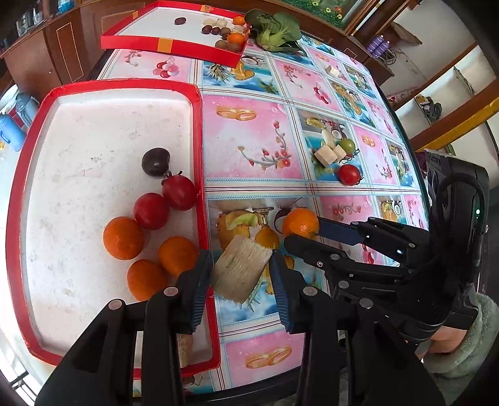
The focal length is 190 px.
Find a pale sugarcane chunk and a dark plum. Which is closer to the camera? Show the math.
Pale sugarcane chunk: pixel (240, 268), depth ≈ 10.0 cm
Dark plum: pixel (155, 161), depth ≈ 15.8 cm
Depths: 10.0 < 15.8
Closer: pale sugarcane chunk
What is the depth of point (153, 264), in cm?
13.1
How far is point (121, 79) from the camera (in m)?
0.155
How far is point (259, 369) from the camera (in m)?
0.151
